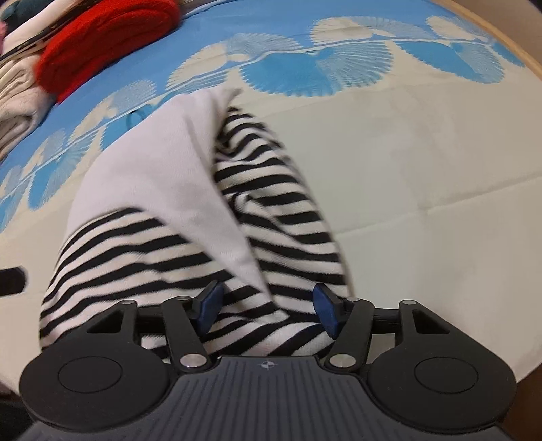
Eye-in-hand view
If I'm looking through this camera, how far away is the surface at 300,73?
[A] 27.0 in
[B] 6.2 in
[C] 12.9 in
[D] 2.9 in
[C] 12.9 in
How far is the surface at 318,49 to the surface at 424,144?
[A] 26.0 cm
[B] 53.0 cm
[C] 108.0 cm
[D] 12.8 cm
[A] 26.0 cm
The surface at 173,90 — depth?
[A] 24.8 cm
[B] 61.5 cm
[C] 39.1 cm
[C] 39.1 cm
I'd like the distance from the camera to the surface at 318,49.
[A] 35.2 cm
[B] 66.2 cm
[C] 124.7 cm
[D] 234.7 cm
[A] 35.2 cm
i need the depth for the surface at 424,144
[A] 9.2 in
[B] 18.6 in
[A] 9.2 in
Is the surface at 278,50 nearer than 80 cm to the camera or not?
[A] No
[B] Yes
[B] Yes
